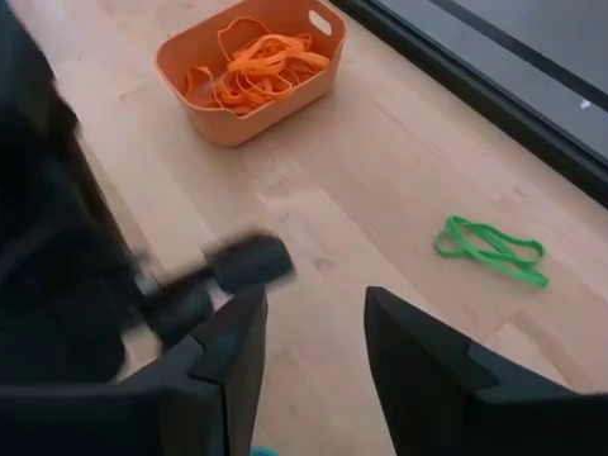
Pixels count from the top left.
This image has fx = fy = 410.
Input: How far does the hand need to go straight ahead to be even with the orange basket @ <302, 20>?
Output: 13.1 in
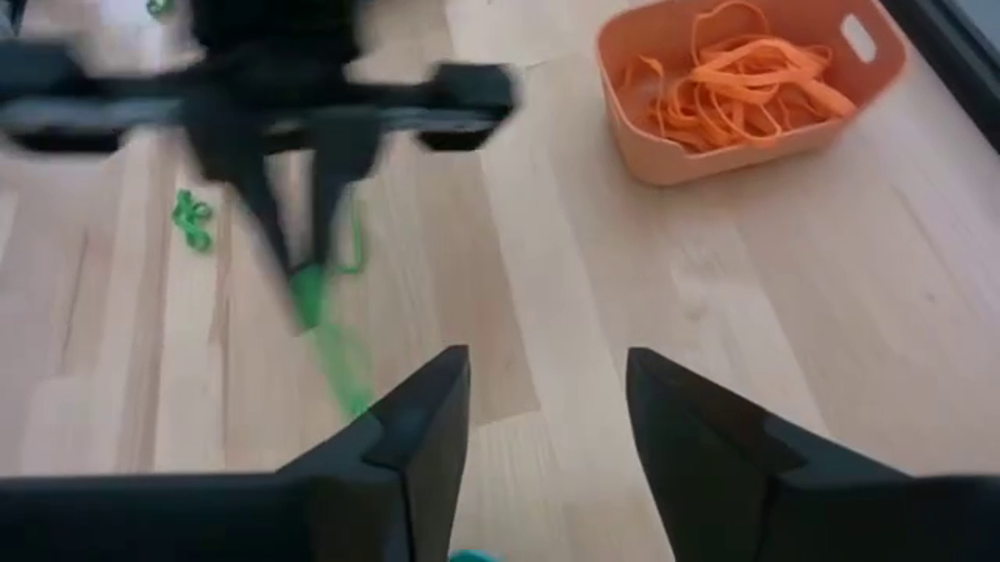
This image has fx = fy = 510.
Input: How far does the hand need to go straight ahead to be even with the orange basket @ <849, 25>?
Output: 9.3 in
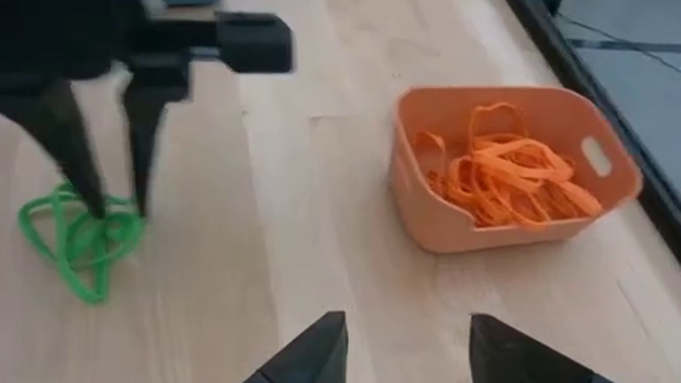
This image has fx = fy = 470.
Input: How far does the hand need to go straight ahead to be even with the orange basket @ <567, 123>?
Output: 10.3 in
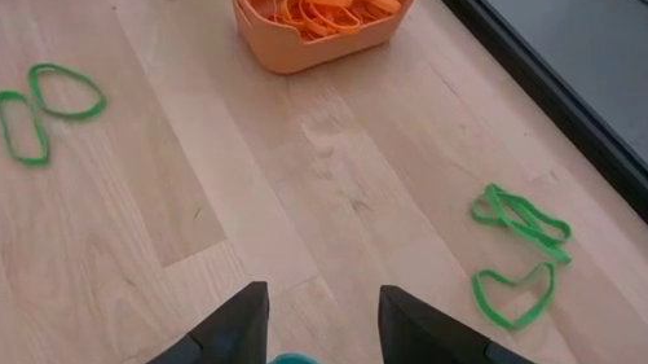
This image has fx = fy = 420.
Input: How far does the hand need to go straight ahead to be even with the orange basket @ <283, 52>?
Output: 10.4 in
